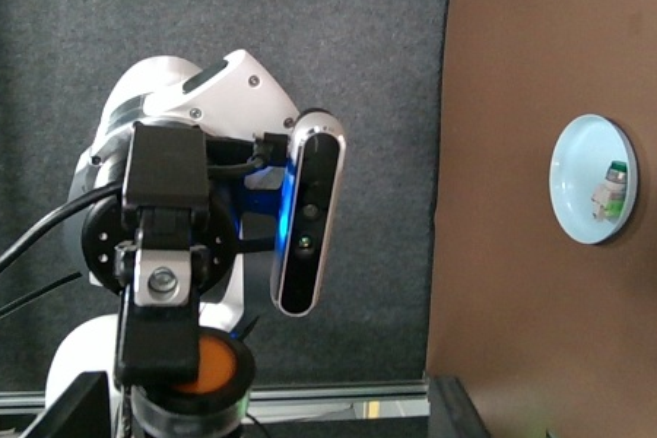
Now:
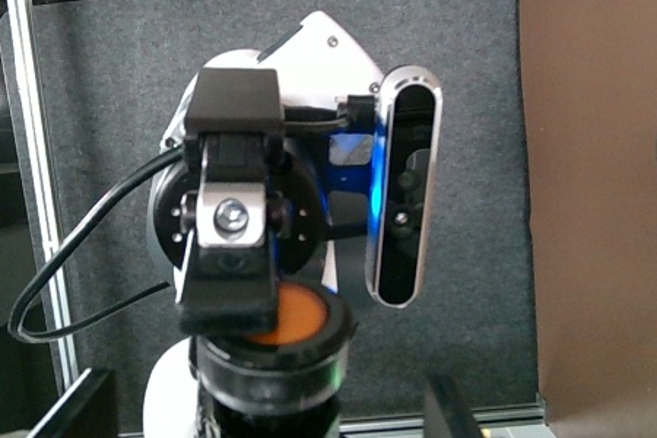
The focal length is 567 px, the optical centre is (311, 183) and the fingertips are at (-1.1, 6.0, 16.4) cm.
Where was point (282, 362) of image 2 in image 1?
[200, 408]
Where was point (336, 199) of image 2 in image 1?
[248, 219]
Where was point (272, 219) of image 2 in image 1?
[195, 278]
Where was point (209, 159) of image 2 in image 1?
[145, 229]
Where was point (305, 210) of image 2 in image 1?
[221, 238]
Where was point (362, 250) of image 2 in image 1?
[269, 262]
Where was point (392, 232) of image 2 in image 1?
[295, 254]
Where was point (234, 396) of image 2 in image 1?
[160, 430]
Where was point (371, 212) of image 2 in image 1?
[278, 234]
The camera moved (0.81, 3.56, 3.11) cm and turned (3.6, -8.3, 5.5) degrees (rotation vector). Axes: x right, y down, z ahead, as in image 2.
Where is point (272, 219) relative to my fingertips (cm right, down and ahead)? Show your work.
In image 1: (195, 278)
Lens distortion: small
Without the rotation = (195, 278) rotated by (-3.6, 8.3, -5.5) degrees = (289, 320)
Disparity in y = 320 - 219 = 101 px
Pixels from centre = 320 - 183 = 137 px
Depth = (focal length × move down - pixels from centre × move ahead) / disparity = (567 × 3.56 - 137 × 3.11) / 101 = (2018.52 - 426.07) / 101 = 1592.45 / 101 = 15.8 cm
Right of the camera = (x - centre x) × depth / focal length = (272 - 311) × 15.8 / 567 = -1.1 cm
Down from the camera = (y - centre y) × depth / focal length = (219 - 183) × 15.8 / 567 = 1.0 cm
Offset = (right, down, depth) - fingertips = (-1.1, 1.0, 15.8) - (-1.1, 6.0, 16.4) = (0.0, -5.0, -0.6) cm
Between the fingers? no
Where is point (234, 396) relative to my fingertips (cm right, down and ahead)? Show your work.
In image 1: (160, 430)
Lens distortion: small
Without the rotation = (160, 430) rotated by (-3.6, 8.3, -5.5) degrees = (268, 476)
Disparity in y = 476 - 396 = 80 px
Pixels from centre = 476 - 183 = 293 px
Depth = (focal length × move down - pixels from centre × move ahead) / disparity = (567 × 3.56 - 293 × 3.11) / 80 = (2018.52 - 911.23) / 80 = 1107.29 / 80 = 13.8 cm
Right of the camera = (x - centre x) × depth / focal length = (234 - 311) × 13.8 / 567 = -1.9 cm
Down from the camera = (y - centre y) × depth / focal length = (396 - 183) × 13.8 / 567 = 5.2 cm
Offset = (right, down, depth) - fingertips = (-1.9, 5.2, 13.8) - (-1.1, 6.0, 16.4) = (-0.8, -0.8, -2.6) cm
Between the fingers? maybe
